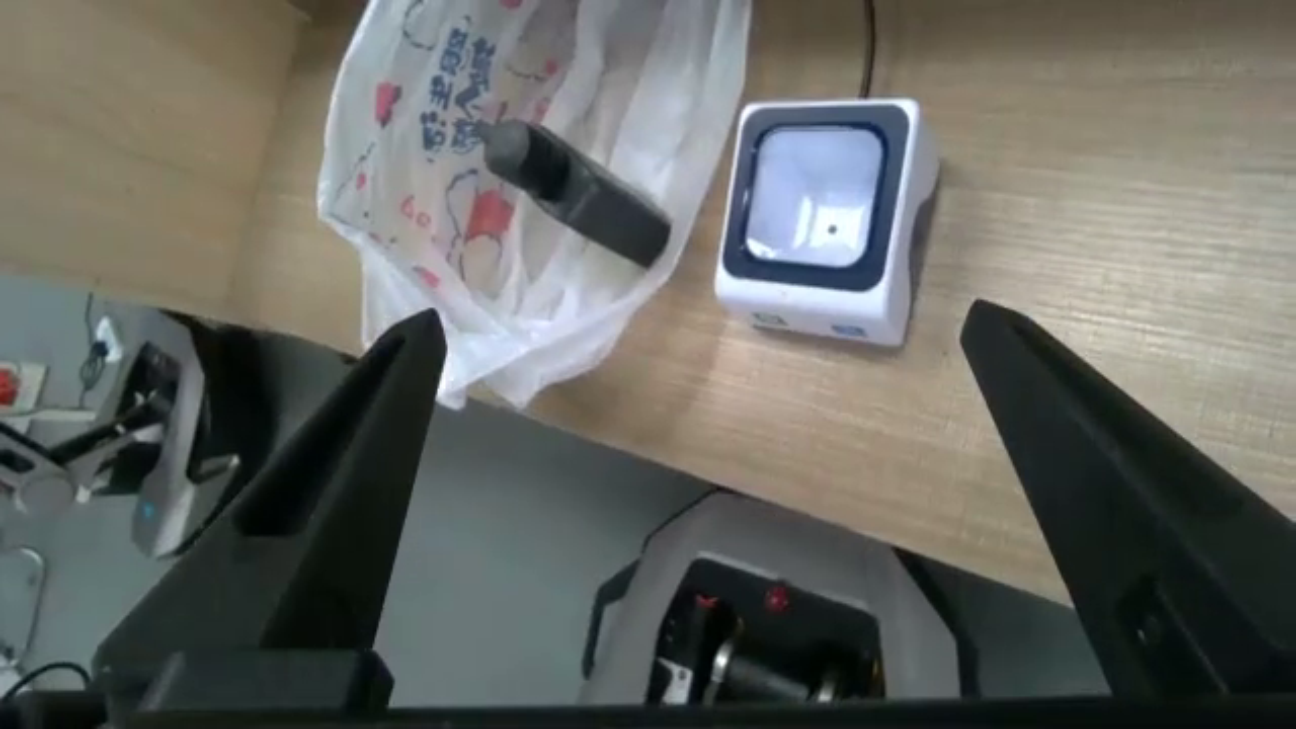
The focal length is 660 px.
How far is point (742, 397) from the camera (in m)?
0.38
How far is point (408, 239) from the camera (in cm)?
46.2
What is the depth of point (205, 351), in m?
1.62
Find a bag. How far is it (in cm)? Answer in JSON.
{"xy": [618, 71], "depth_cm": 46.9}
